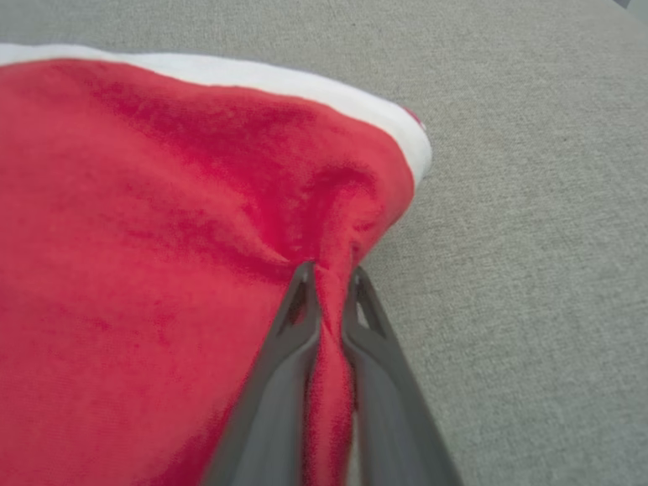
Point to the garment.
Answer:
[73, 276]

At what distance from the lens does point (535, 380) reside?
0.124 meters

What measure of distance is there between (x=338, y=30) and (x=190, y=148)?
15.1 cm

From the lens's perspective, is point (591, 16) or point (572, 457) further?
point (591, 16)

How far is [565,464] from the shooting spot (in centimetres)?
11.3

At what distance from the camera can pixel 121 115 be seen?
0.384 ft

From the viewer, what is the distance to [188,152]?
116 mm

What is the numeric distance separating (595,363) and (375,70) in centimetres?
15.8

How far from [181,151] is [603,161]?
0.558 ft

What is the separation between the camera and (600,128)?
0.189 metres

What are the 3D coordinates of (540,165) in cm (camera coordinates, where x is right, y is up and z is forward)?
(9.0, 3.2, 17.3)

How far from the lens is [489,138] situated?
0.182m

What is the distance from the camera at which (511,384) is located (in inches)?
4.86

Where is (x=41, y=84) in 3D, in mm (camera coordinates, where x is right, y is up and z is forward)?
(-83, 47, 118)

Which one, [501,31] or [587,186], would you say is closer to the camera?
[587,186]

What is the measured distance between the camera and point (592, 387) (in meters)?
0.124

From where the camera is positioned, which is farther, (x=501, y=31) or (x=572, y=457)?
(x=501, y=31)

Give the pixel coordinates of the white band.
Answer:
(249,75)
